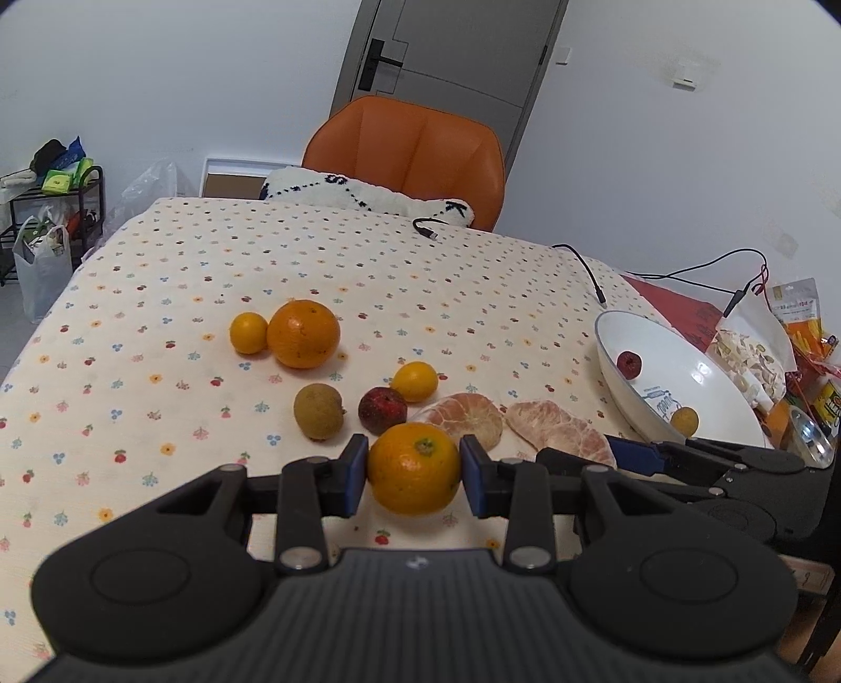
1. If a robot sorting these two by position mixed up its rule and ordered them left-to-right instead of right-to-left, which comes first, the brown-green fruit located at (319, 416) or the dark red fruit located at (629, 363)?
the brown-green fruit
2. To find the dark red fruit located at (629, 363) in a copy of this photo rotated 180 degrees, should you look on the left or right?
left
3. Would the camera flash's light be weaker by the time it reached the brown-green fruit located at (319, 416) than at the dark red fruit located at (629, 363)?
no
